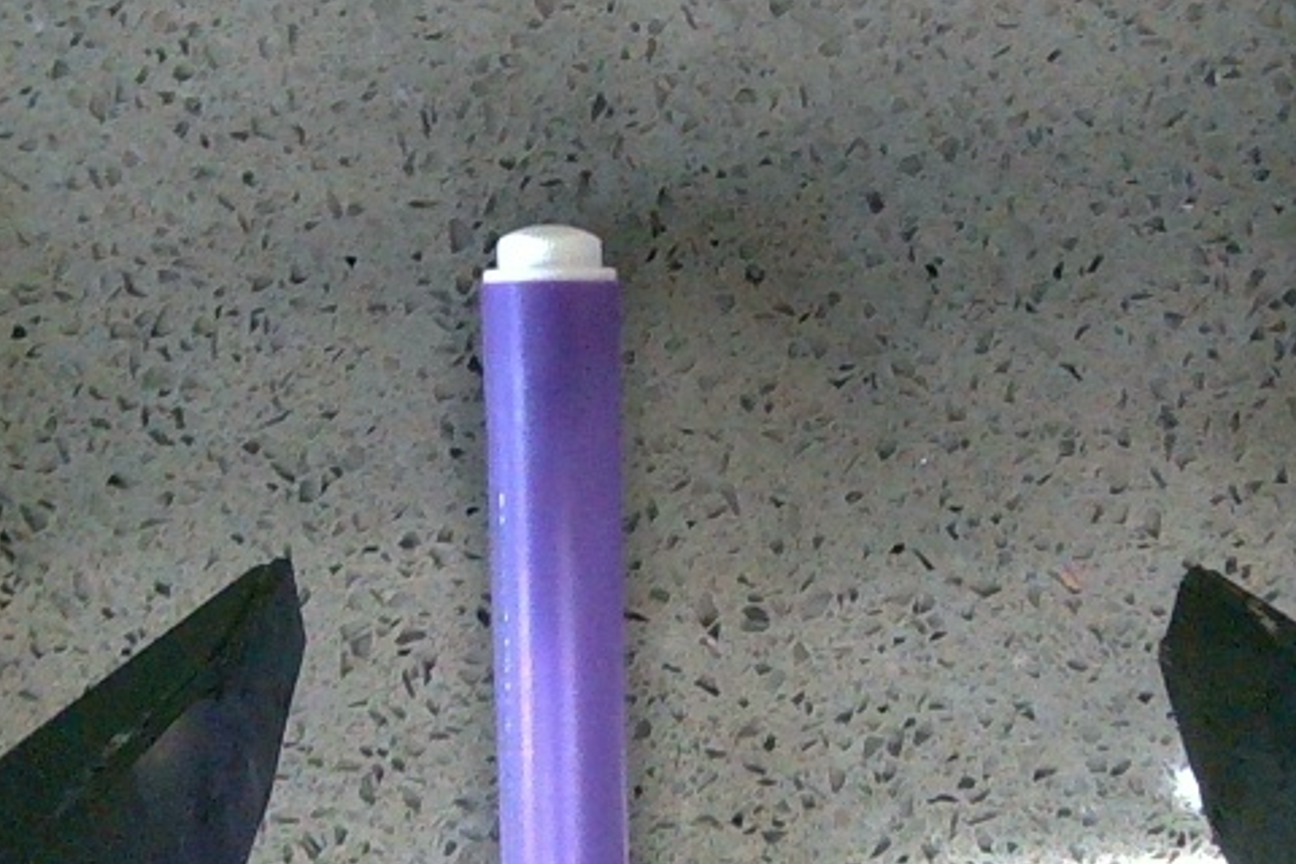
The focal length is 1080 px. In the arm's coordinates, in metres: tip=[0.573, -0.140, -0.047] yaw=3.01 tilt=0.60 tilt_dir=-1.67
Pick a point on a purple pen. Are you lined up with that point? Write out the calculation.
Purple pen: pixel (554, 314)
Spot straight below the gripper: (697, 573)
Offset right in the picture ≈ -0.018 m
Offset up in the picture ≈ 0.030 m
Picture right, in the arm's axes = (cos(yaw), sin(yaw)) = (cos(3.01), sin(3.01)) = (-0.991, 0.131)
Picture up, in the arm's axes = (-sin(yaw), cos(yaw)) = (-0.131, -0.991)
Move = offset right · picture right + offset up · picture up = -0.018 · (-0.991, 0.131) + 0.030 · (-0.131, -0.991) = (0.014, -0.032) m
Goal = tip + move = (0.573, -0.140) + (0.014, -0.032) = (0.587, -0.172) m
Length of the move = √(0.014² + (-0.032)²) = 0.035 m
Lined up (within 0.02 m)? 0.035 ≥ 0.02, so no
